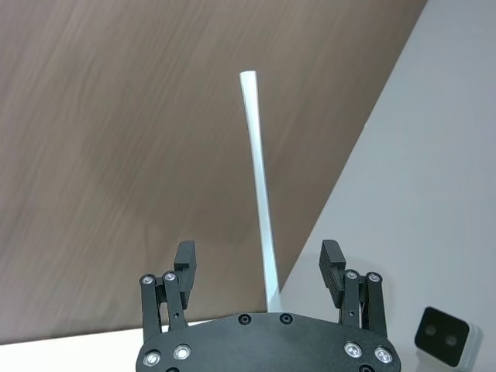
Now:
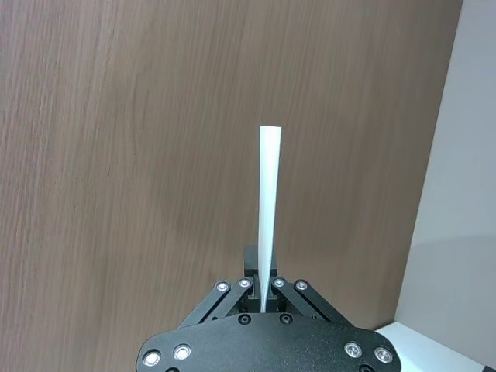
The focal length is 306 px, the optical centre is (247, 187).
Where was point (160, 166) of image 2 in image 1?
[96, 128]
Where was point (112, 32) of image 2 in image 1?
[84, 13]
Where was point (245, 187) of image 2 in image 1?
[165, 165]
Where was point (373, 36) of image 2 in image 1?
[306, 76]
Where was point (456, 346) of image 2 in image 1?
hidden
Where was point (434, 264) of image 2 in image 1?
[312, 270]
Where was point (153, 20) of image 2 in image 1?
[121, 14]
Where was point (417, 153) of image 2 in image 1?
[323, 178]
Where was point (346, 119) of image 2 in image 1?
[267, 135]
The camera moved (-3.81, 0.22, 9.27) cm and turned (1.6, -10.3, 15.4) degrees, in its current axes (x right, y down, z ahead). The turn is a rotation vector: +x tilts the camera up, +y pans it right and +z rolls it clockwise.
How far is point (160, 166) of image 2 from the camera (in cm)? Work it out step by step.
In image 1: (96, 128)
Lens distortion: small
Without the rotation = (96, 128) rotated by (-1.6, 10.3, -15.4) degrees = (151, 173)
Parallax in x = 151 - 160 = -9 px, too small to triangulate
Depth by eye ≈ 29.2 cm
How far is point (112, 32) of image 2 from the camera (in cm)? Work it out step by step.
In image 1: (84, 13)
Lens distortion: small
Without the rotation = (84, 13) rotated by (-1.6, 10.3, -15.4) degrees = (116, 76)
Parallax in y = 76 - 32 = 44 px
Pixels from centre = 76 - 187 = -111 px
Depth = (focal length · move down - pixels from centre · move ahead) / parallax = (306 · 0.22 - (-111) · 9.27) / 44 = (67.32 - (-1028.97)) / 44 = 1096.29 / 44 = 24.9 cm
